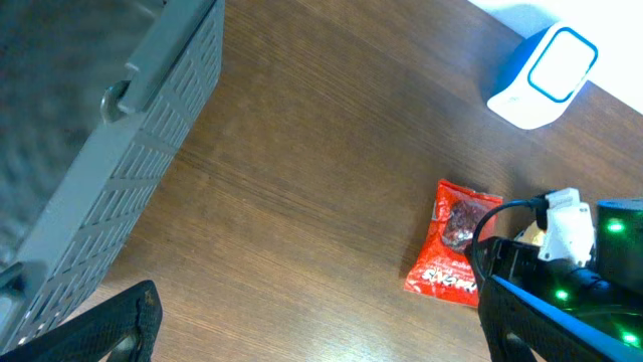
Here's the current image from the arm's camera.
1. depth of the grey basket at 177,54
Roughly is fine.
6 in
2. can u tell if the grey basket at 177,54 is left or right of gripper
left
3. My hand camera: how far up or down to the grey basket at 177,54 from my aim? Roughly is fine.
2 in up
